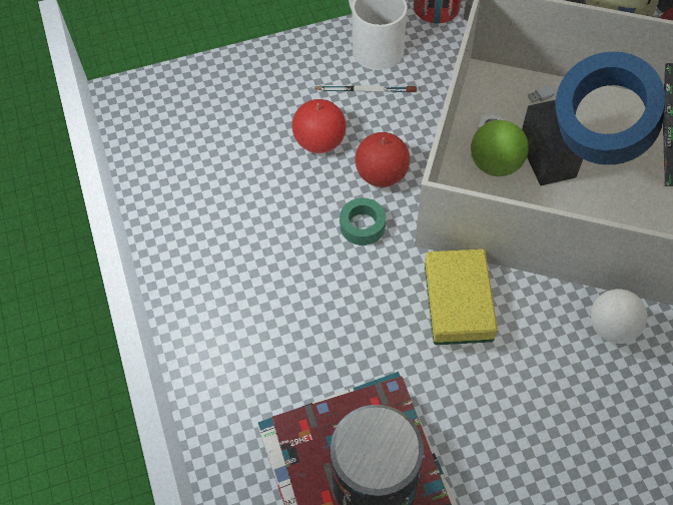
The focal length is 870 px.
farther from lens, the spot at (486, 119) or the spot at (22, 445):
The spot at (22, 445).
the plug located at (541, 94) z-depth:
107.7 cm.
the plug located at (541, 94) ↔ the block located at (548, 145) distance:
13.7 cm.
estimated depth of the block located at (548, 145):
96.5 cm.
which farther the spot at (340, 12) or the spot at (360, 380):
The spot at (340, 12).
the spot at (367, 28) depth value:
106.0 cm.
